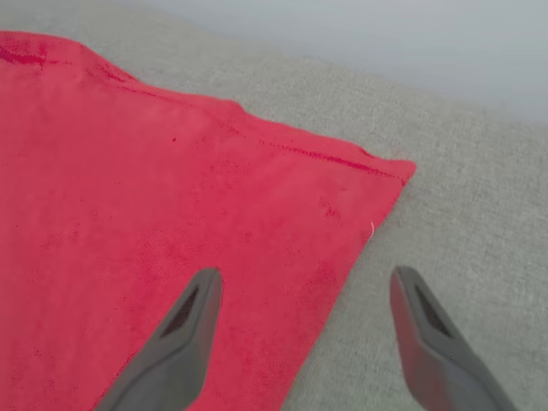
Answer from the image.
- At what distance from the camera does pixel (30, 302) appear?
- 0.219 m
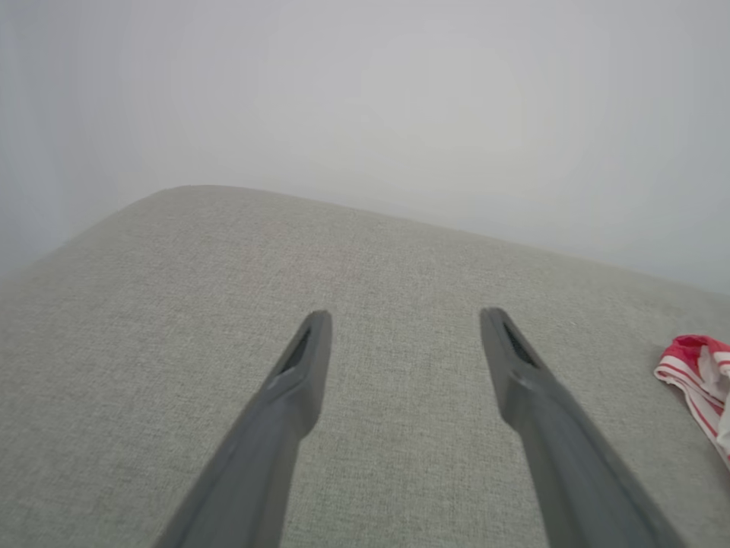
- At what distance from the camera does pixel (649, 95) appear?
- 0.464 m
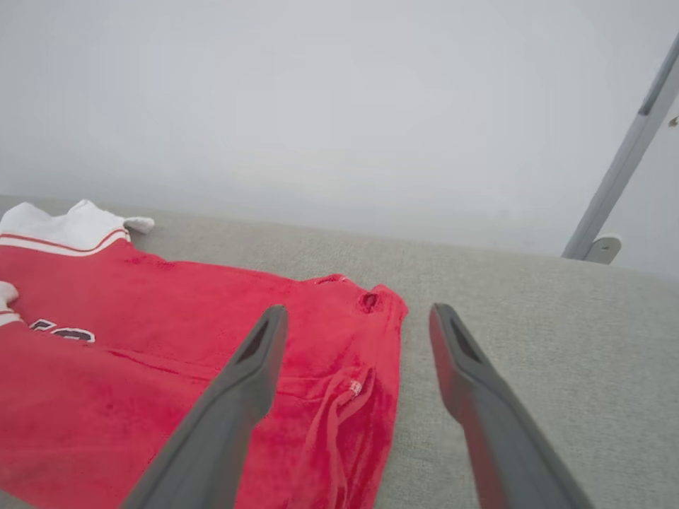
- At what distance from the camera does pixel (568, 391) appear?
- 0.243 m
